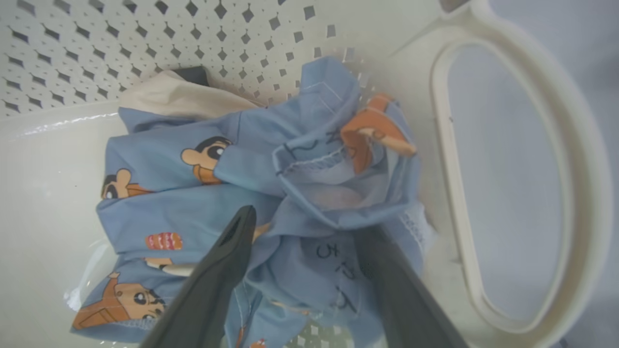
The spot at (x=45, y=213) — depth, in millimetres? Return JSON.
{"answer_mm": 143}
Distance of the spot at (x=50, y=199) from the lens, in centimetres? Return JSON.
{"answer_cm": 14.4}
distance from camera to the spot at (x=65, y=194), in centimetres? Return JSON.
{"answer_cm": 14.8}
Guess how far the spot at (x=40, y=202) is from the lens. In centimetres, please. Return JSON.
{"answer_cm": 14.2}
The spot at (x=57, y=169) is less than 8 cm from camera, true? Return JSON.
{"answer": false}
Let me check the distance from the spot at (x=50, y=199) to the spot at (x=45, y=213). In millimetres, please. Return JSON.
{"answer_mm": 9}
